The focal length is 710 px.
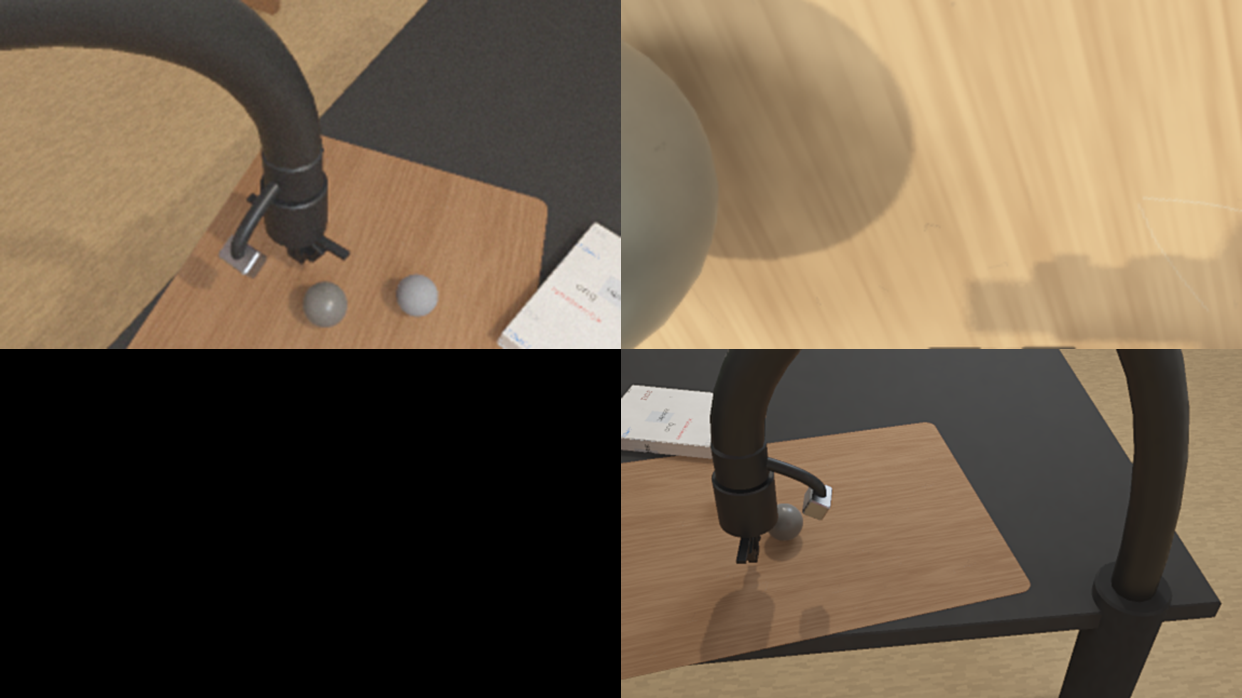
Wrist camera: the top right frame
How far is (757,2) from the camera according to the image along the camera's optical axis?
0.323ft

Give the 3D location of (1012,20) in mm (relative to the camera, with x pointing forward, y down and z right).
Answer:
(95, -21, 11)

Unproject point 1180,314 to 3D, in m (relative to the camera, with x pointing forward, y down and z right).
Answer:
(0.115, 0.023, 0.041)

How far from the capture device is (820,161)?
10.9 cm

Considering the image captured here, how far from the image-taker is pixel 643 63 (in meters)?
0.087

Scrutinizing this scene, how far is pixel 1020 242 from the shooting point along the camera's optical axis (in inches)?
4.41

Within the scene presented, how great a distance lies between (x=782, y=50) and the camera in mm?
101

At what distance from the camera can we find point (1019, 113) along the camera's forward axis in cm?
10.2

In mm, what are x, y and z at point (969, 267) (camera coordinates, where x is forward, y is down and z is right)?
(115, 15, 6)

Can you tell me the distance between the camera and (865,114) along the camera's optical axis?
10.5cm

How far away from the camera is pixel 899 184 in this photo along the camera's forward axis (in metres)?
0.109

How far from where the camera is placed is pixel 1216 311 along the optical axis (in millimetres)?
114
